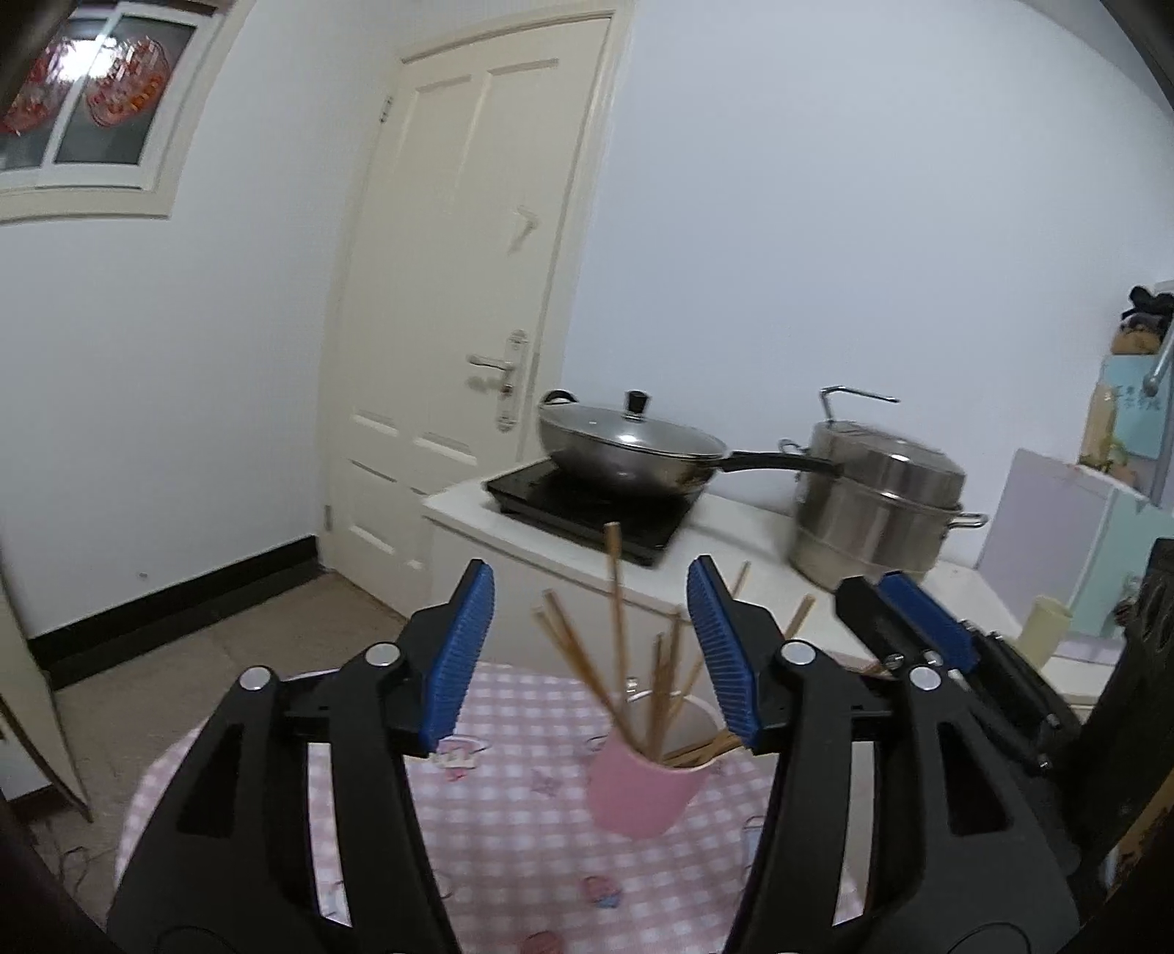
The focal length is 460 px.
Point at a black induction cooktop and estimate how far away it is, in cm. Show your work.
Pixel: (588, 507)
Edges: (485, 481), (674, 536)
Span in the image = sqrt((674 - 485)**2 + (536 - 481)**2) = 197 px
Physical span ~ 27.5 cm
Depth = focal length * physical span / span in the image = 460 * 27.5 / 197 = 64.2 cm
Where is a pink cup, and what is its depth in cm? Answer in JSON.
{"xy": [644, 789], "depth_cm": 23.6}
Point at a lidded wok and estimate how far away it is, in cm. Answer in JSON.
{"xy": [632, 456], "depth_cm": 61.6}
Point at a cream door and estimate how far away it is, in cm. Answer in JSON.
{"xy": [456, 294], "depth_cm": 113.6}
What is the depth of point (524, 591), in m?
0.581
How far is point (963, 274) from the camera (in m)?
0.660
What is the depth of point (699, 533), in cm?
73.1
